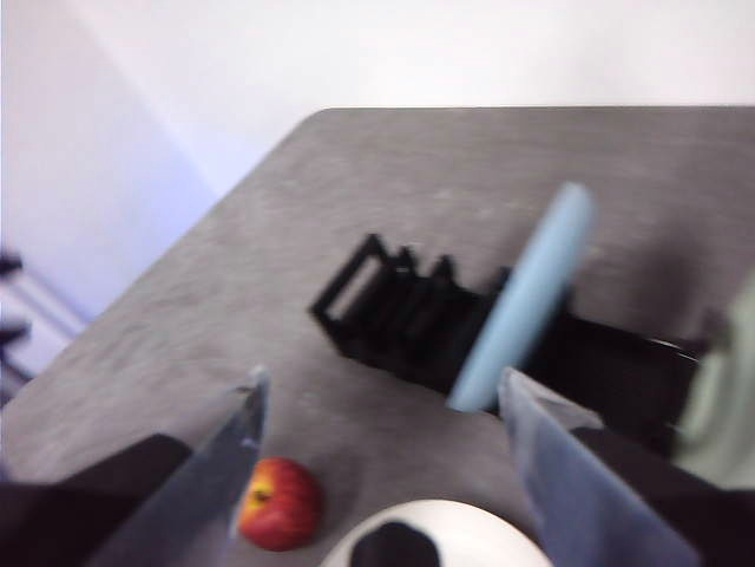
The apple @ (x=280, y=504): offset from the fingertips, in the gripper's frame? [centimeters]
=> left by 8.3 cm, down by 24.2 cm and forward by 21.2 cm
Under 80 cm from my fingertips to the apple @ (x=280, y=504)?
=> yep
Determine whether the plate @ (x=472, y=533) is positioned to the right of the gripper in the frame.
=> yep
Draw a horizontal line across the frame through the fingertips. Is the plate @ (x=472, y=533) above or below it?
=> below
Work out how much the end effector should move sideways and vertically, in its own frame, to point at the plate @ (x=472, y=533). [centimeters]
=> right by 6.3 cm and down by 23.9 cm
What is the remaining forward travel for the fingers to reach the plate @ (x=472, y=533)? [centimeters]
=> 18.2 cm
